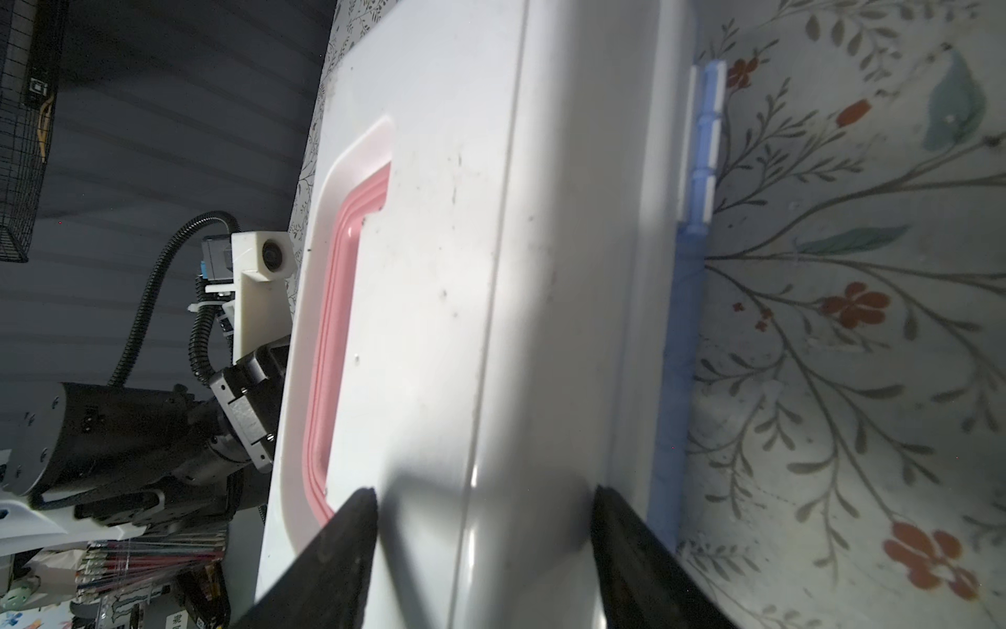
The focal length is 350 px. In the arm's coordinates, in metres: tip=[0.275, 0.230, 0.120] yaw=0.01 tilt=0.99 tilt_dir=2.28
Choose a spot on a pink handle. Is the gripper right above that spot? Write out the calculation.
Pink handle: at (368, 195)
Spot straight below the gripper: (481, 508)
Offset right in the image ≈ -0.037 m
Offset up in the image ≈ 0.093 m
Image right, in the arm's axes = (cos(yaw), sin(yaw)) = (cos(0.01), sin(0.01)) = (1.000, 0.010)
Image up, in the arm's axes = (-sin(yaw), cos(yaw)) = (-0.010, 1.000)
Move = offset right × image right + offset up × image up = -0.037 × (1.000, 0.010) + 0.093 × (-0.010, 1.000) = (-0.038, 0.093) m
New position = tip + move = (0.275, 0.230) + (-0.038, 0.093) = (0.237, 0.323) m
Distance to move = √((-0.038)² + 0.093²) = 0.100 m
Lined up (within 0.02 m)? 0.100 ≥ 0.02, so no
